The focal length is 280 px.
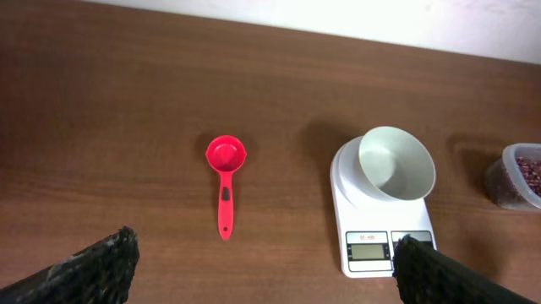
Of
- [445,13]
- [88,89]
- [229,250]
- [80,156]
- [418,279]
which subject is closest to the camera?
[418,279]

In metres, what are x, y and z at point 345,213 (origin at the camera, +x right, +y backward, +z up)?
(0.112, -0.413, -0.092)

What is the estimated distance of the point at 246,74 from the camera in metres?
0.542

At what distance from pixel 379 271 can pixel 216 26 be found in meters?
0.560

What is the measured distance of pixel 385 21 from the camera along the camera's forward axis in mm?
620

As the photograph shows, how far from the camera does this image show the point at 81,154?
410mm

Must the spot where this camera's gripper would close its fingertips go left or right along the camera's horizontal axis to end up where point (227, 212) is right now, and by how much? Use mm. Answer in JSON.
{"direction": "left", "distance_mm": 61}

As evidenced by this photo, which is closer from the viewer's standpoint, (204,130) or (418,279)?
(418,279)

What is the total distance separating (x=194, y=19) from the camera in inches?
23.31

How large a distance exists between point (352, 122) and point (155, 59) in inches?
15.67

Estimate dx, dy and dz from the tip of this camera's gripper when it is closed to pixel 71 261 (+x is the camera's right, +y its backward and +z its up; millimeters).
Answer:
(-49, 27, 6)

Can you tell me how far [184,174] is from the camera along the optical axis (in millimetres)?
423

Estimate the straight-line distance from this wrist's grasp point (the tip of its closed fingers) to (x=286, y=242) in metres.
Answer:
0.323

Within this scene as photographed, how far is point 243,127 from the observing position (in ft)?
1.583

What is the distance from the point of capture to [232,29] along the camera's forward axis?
1.963ft

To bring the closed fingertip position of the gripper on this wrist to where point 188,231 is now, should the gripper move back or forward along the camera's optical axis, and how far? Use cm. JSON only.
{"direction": "forward", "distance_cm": 29.0}

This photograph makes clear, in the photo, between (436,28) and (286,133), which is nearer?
(286,133)

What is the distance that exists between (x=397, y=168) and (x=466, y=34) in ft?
1.489

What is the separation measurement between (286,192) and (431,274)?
1.185 ft

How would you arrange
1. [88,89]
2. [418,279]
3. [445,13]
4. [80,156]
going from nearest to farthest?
1. [418,279]
2. [80,156]
3. [88,89]
4. [445,13]

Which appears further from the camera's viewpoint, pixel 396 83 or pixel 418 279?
pixel 396 83

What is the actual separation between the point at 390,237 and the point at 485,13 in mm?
564

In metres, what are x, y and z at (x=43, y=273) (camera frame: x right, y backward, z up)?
(-0.053, -0.063, -0.028)

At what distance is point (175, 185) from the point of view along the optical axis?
1.355 ft

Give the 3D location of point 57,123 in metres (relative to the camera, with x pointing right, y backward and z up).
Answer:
(-0.335, -0.427, 0.045)

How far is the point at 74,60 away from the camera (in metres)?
0.489

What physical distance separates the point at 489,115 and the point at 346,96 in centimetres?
34.4
